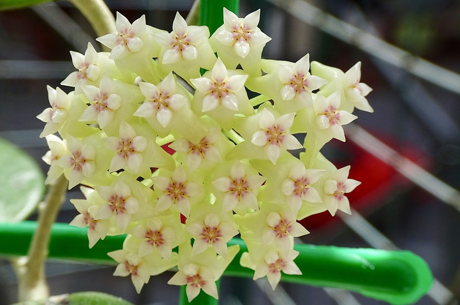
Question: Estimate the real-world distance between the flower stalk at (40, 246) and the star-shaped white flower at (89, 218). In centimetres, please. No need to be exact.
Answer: 3 centimetres

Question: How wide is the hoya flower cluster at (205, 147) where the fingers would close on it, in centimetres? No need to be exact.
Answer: 5 centimetres

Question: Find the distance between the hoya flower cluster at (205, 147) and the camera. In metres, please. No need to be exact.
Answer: 0.12 metres

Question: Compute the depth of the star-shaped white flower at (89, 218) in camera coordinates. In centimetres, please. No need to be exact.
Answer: 13 centimetres

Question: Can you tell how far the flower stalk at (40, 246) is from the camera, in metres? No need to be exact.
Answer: 0.16 metres

